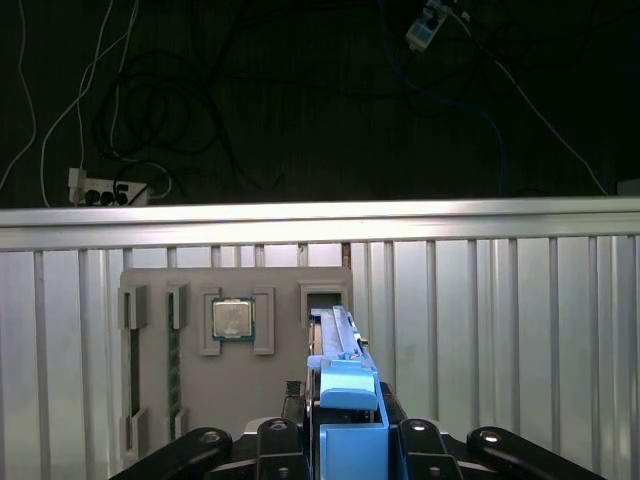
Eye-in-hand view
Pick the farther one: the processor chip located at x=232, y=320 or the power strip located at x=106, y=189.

power strip

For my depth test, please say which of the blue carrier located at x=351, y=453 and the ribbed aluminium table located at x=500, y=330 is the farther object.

ribbed aluminium table

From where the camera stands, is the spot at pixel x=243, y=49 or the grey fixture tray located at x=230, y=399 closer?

grey fixture tray located at x=230, y=399

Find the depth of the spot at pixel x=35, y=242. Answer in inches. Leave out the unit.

13.9

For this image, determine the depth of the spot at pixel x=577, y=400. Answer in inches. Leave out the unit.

15.0

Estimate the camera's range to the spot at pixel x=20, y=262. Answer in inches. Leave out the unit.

13.9

